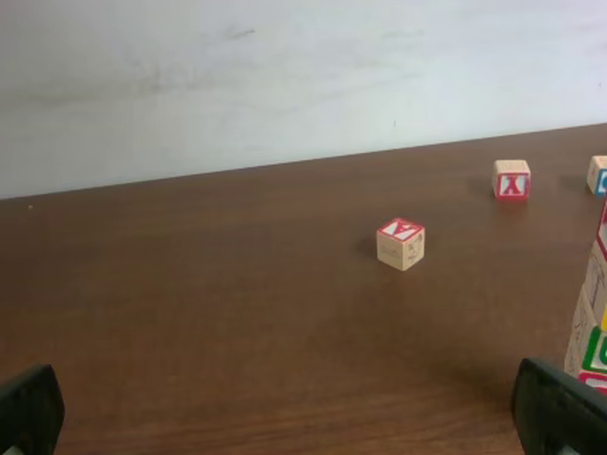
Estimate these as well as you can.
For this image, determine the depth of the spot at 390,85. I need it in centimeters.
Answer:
The distance from the camera to the spot at 390,85 is 58.7 cm.
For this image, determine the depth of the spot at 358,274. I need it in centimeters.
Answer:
The distance from the camera to the spot at 358,274 is 40.2 cm.
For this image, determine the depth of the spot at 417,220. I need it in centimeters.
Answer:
The distance from the camera to the spot at 417,220 is 46.7 cm.
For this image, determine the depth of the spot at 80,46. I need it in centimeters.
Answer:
The distance from the camera to the spot at 80,46 is 54.5 cm.
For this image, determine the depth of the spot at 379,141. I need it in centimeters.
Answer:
The distance from the camera to the spot at 379,141 is 62.4 cm.
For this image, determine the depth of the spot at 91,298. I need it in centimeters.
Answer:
The distance from the camera to the spot at 91,298 is 41.4 cm.
